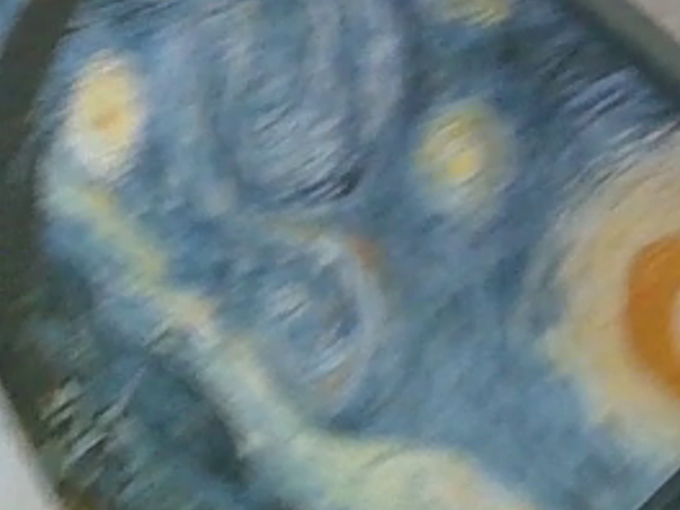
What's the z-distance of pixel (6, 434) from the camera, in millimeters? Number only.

326

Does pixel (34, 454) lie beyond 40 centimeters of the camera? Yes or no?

no

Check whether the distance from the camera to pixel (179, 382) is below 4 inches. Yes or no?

no

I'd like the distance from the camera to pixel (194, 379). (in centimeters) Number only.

16.4

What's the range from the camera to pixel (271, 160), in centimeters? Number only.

15.6

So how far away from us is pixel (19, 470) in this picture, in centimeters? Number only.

32.1

